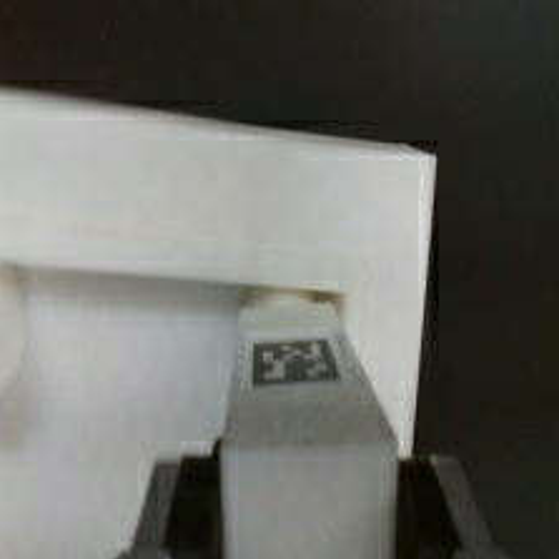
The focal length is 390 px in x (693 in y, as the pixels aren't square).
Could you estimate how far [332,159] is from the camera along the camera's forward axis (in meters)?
0.128

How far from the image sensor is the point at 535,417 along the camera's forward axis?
0.177 meters

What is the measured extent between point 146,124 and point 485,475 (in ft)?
0.540

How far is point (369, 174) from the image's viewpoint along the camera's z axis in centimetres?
13.0

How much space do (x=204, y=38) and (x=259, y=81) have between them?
0.86 inches

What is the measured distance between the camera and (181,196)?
0.417 ft

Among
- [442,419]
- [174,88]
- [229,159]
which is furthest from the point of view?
[442,419]

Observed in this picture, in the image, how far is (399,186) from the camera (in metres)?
0.131

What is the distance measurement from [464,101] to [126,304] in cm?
14.1

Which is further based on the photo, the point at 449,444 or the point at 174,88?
the point at 449,444

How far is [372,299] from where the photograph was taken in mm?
135

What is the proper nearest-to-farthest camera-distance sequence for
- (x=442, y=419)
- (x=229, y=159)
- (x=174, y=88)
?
(x=229, y=159) → (x=174, y=88) → (x=442, y=419)

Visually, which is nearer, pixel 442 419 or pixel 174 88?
pixel 174 88

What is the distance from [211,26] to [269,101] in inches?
1.02

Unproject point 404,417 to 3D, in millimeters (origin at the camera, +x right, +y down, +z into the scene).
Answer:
(45, 28, 142)

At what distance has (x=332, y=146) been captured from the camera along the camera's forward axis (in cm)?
12.8

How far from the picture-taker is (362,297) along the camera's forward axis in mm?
135

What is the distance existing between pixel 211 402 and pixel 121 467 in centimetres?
4.1

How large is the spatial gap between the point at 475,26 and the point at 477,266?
0.177 ft

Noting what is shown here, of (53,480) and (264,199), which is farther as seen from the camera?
(53,480)

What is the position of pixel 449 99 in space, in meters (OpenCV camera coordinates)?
(0.067, -0.040, 0.155)

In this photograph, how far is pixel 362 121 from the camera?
0.154 metres

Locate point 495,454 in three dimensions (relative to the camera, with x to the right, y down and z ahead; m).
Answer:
(0.097, 0.044, 0.178)
